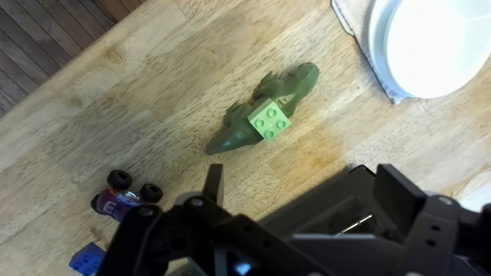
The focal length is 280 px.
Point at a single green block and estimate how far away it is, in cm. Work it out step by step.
Location: (269, 119)
Edge pixels: (257, 107), (280, 133)
Apparent size = √((280 - 257)² + (133 - 107)²) = 35 px
Physical size ≈ 3.5 cm
Distance = focal length × physical size / apparent size = 280 × 3.5 / 35 = 28.0 cm
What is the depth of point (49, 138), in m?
0.324
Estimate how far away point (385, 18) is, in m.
0.306
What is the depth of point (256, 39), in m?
0.326
